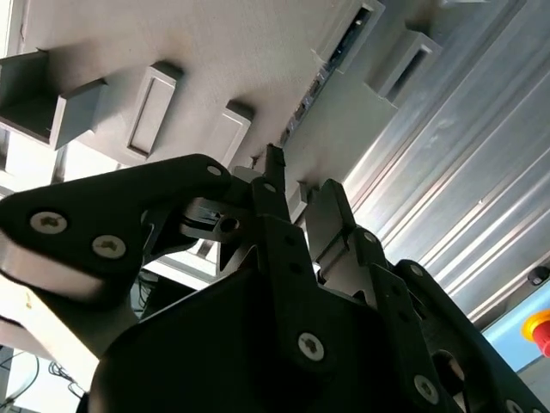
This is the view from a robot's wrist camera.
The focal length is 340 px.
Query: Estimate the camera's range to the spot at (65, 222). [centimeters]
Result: 7.1 cm
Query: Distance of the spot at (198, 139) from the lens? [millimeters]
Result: 217 mm
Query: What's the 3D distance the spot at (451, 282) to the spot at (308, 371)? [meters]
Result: 0.262 m
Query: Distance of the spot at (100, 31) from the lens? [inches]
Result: 7.3 in
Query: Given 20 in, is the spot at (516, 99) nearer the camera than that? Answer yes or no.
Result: yes
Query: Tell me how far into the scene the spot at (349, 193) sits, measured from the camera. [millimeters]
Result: 240 mm
